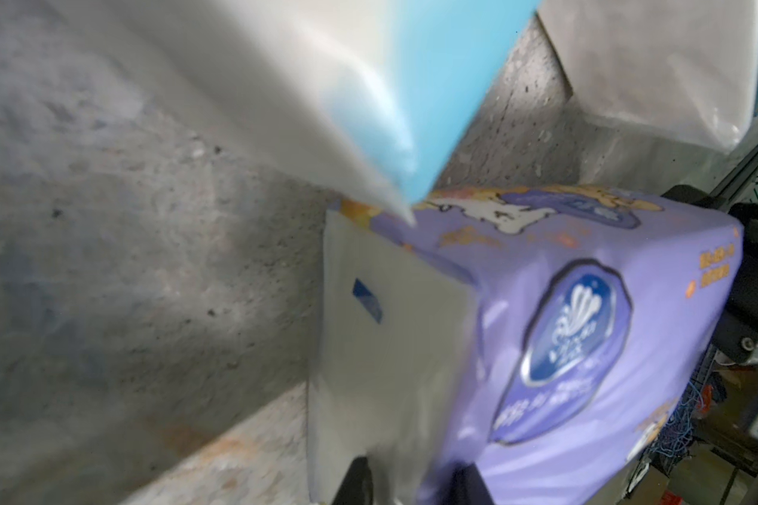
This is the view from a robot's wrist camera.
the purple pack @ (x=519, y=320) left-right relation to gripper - right
